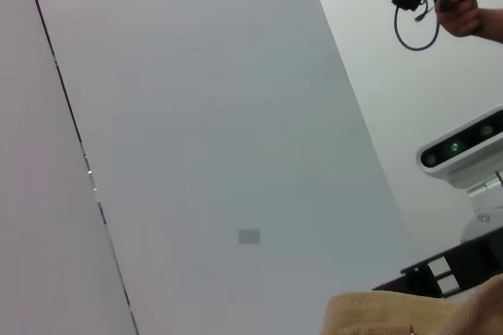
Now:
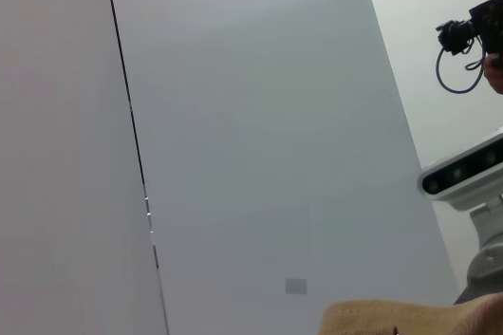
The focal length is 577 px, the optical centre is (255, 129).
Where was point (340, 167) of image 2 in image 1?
[280, 108]
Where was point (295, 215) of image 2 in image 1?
[240, 160]
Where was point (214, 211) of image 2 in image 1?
[157, 163]
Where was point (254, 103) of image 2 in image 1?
[188, 50]
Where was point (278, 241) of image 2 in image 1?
[225, 187]
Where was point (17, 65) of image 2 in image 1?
out of view
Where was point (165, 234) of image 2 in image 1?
[110, 192]
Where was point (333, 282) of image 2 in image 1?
[282, 220]
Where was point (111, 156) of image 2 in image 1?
[42, 118]
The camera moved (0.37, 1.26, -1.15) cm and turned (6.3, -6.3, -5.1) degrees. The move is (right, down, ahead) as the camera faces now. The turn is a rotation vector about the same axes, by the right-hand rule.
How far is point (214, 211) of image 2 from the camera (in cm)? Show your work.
Same point in image 1: (157, 163)
Lens distortion: small
With the camera's turn undone = (157, 163) rotated by (-6.3, 6.3, 5.1) degrees = (215, 220)
Parallax in y = 220 - 211 = 9 px, too small to triangulate
Depth ≈ 85.2 cm
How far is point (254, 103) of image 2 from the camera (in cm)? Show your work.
Same point in image 1: (188, 50)
Lens distortion: small
With the camera's turn undone = (188, 50) rotated by (-6.3, 6.3, 5.1) degrees = (256, 111)
Parallax in y = 111 - 103 = 8 px, too small to triangulate
Depth ≈ 85.2 cm
